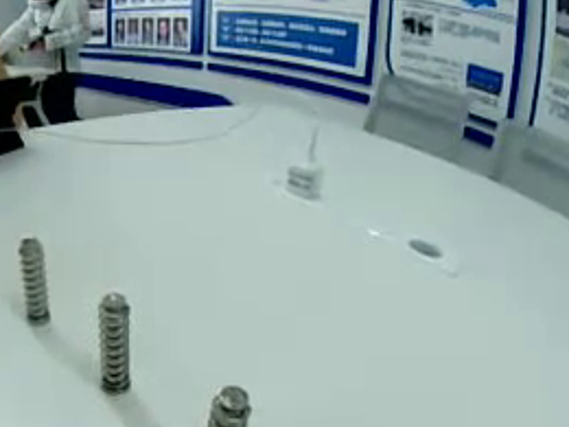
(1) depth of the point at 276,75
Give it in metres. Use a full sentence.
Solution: The distance between the lens and the point at 276,75 is 2.649 m.
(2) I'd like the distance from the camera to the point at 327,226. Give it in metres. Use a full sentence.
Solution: From the viewpoint of this photo, the point at 327,226 is 0.502 m away.
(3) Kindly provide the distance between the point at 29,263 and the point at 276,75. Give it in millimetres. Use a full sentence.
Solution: The Euclidean distance from the point at 29,263 to the point at 276,75 measures 2545 mm.
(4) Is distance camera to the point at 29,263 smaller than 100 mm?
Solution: Nope
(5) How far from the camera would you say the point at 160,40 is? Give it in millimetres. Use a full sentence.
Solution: Measured from the camera, the point at 160,40 is 3160 mm away.
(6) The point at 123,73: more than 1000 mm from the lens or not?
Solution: Yep
